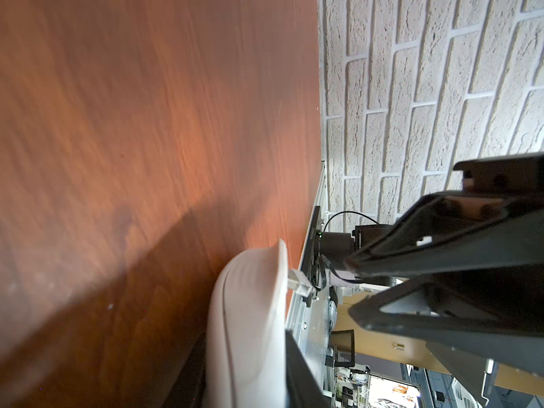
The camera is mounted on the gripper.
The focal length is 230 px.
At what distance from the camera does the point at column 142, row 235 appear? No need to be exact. 7 cm
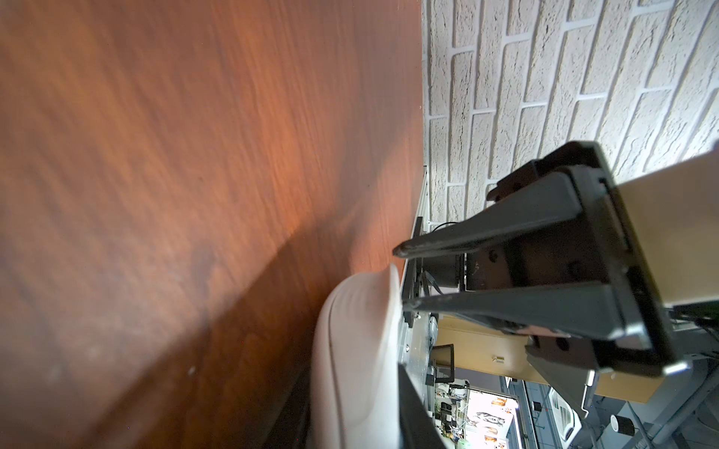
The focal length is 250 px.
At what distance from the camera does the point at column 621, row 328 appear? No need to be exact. 11 cm
